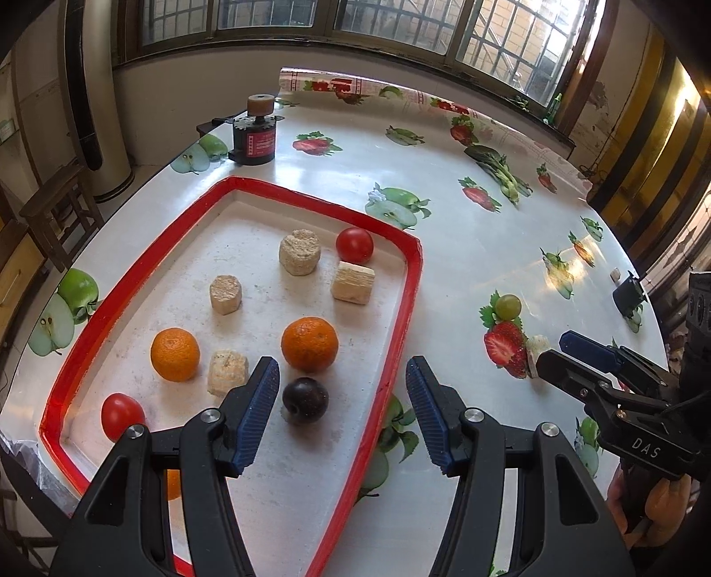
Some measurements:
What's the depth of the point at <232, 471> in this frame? 6.1 centimeters.
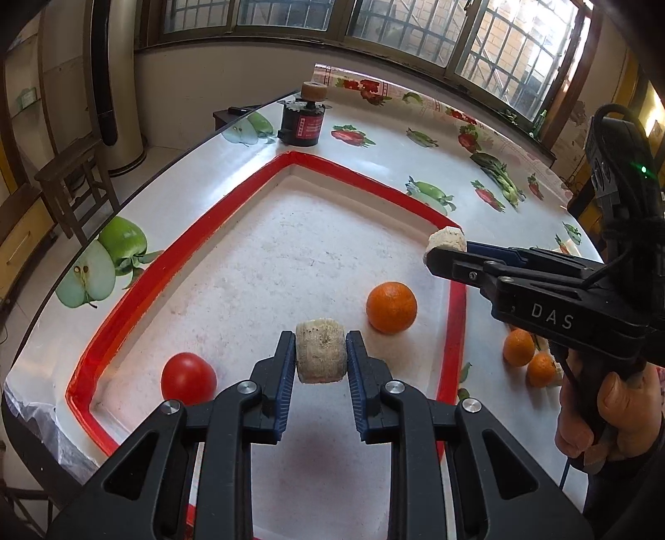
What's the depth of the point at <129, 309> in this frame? 12.7 centimeters.
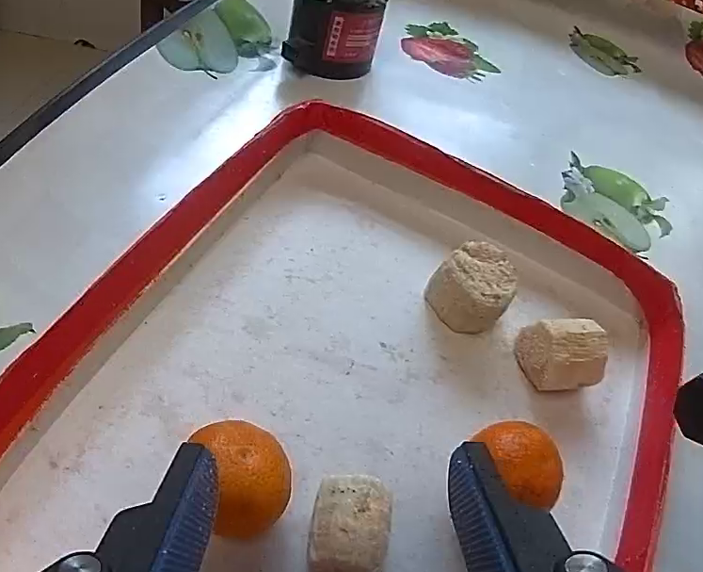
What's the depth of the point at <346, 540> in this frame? 15.2 centimeters.
